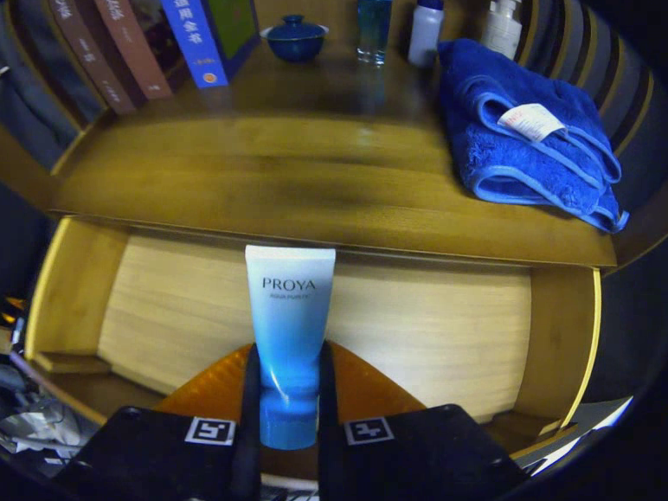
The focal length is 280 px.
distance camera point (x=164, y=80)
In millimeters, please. 179 millimeters
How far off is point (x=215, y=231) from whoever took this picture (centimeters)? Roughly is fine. 14 centimeters
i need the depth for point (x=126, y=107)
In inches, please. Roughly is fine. 7 inches
